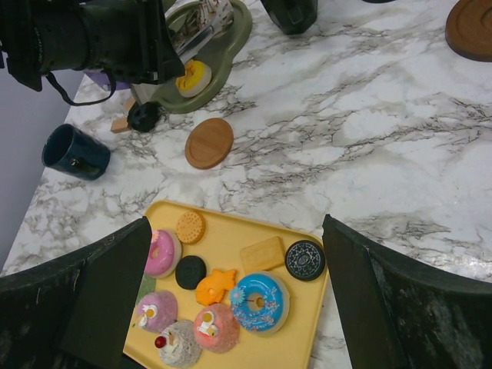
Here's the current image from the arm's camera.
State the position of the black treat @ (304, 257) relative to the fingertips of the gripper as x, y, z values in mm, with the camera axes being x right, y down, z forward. 71, 61, 194
